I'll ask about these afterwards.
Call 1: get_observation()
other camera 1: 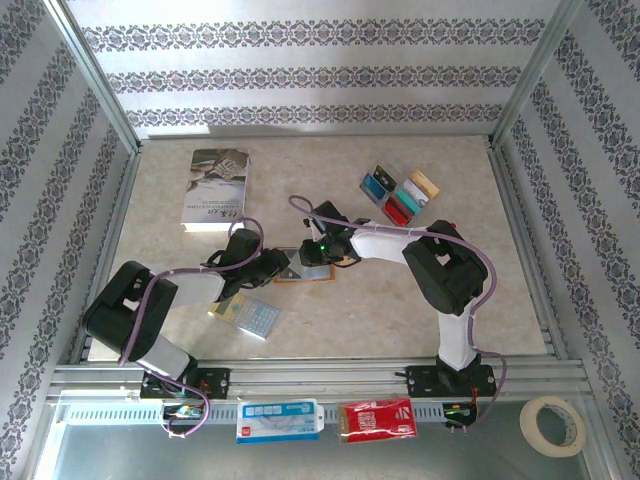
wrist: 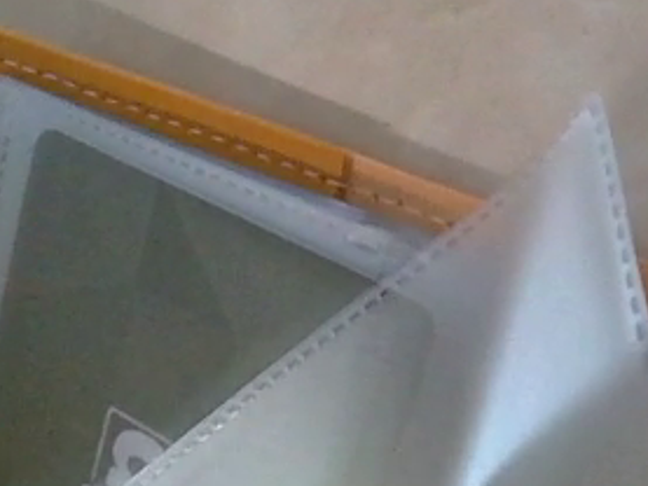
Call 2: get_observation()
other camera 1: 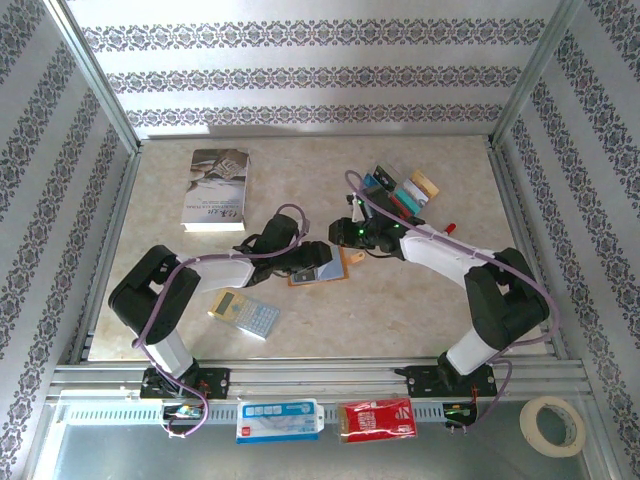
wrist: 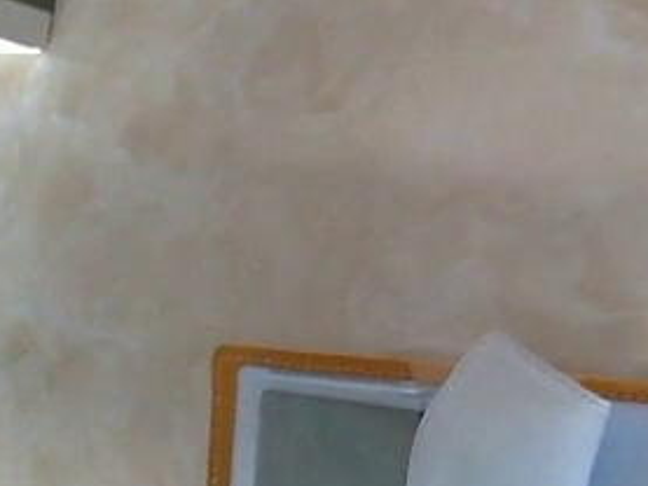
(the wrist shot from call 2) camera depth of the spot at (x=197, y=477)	10.1 inches
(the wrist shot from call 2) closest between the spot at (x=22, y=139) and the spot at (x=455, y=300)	the spot at (x=455, y=300)
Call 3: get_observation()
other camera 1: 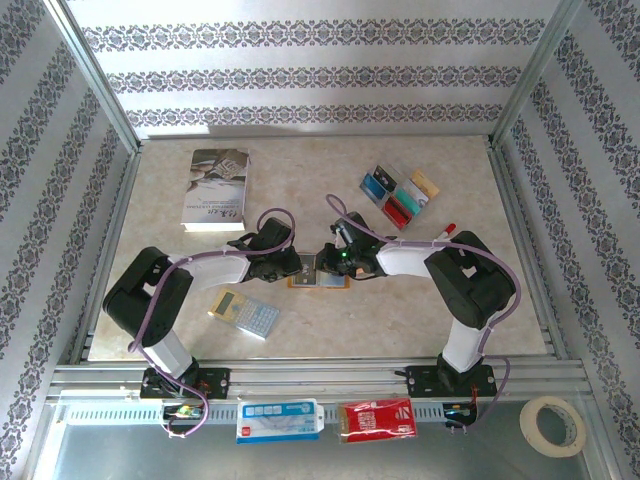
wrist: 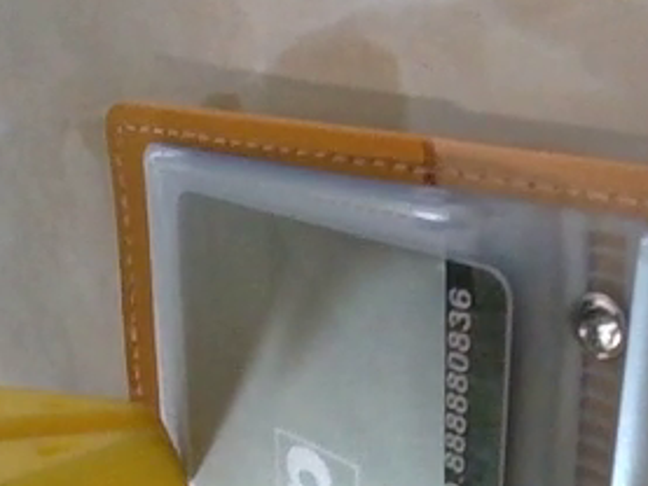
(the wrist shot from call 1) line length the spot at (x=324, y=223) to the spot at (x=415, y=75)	0.7 inches
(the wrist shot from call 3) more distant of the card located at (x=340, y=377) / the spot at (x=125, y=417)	the spot at (x=125, y=417)
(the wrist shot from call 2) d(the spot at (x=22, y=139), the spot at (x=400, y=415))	7.4 inches
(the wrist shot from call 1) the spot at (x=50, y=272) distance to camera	4.8 inches
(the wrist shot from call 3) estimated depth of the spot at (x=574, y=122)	3.5 inches
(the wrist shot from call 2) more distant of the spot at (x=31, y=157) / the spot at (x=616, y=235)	the spot at (x=31, y=157)
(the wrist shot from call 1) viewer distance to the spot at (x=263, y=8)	4.3 inches
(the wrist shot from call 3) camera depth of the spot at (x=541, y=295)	3.4 inches
